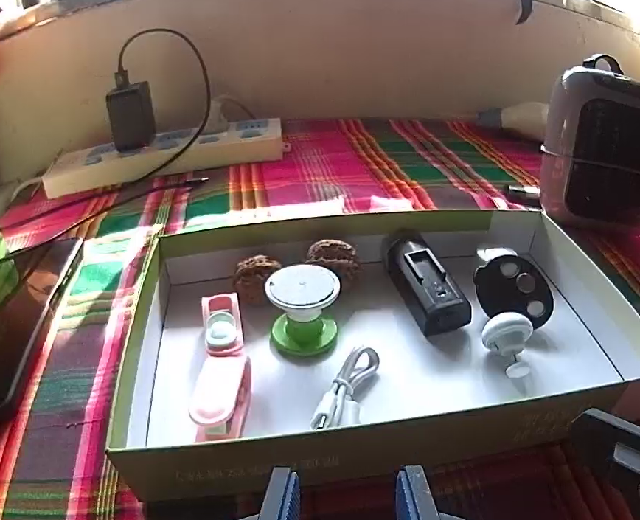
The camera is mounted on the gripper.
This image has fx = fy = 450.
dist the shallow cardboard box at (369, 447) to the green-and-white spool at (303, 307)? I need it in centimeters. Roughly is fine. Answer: 7 cm
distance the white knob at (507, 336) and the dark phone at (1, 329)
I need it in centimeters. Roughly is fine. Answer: 29 cm
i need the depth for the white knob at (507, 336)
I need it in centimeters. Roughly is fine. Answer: 20 cm
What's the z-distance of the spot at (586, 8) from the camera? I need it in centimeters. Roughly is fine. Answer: 50 cm
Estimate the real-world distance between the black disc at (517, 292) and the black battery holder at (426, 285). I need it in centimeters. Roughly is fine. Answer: 5 cm
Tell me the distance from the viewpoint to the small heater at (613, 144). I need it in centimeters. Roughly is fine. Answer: 28 cm
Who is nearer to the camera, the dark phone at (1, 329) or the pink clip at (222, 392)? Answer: the pink clip
